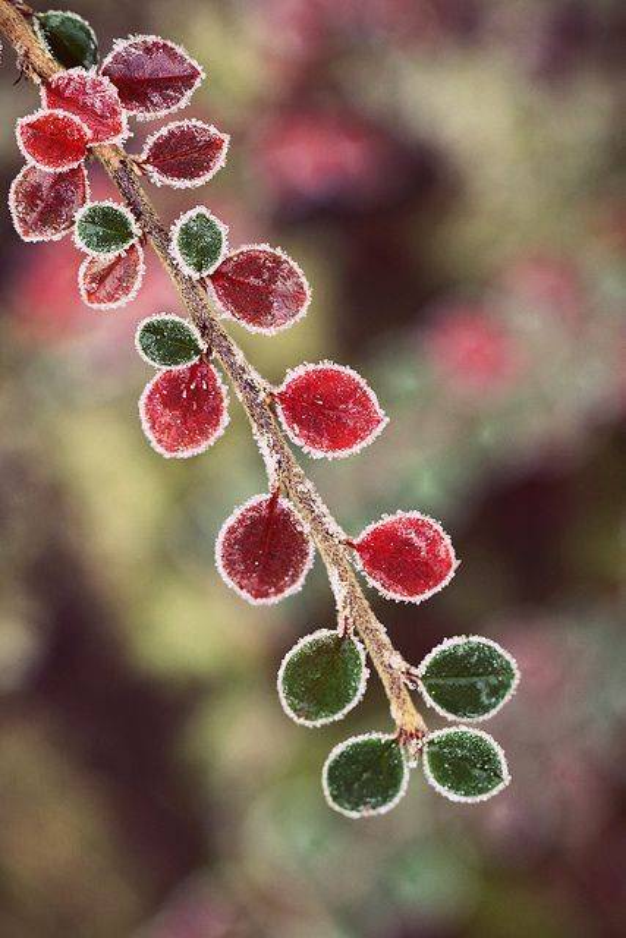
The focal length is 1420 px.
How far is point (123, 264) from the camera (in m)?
0.141
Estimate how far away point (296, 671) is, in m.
0.133
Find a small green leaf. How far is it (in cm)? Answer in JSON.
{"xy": [321, 677], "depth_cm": 13.2}
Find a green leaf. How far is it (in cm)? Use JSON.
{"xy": [468, 677], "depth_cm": 13.3}
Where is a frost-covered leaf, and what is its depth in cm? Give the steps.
Pixel: (264, 550)
Edge pixels: (264, 496), (264, 603)
Size in the image = 603 - 496 = 107 px
True size: about 1.0 cm
Depth = focal length * true size / size in the image = 1420 * 1.0 / 107 = 13.3 cm
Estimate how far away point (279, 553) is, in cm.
13.4
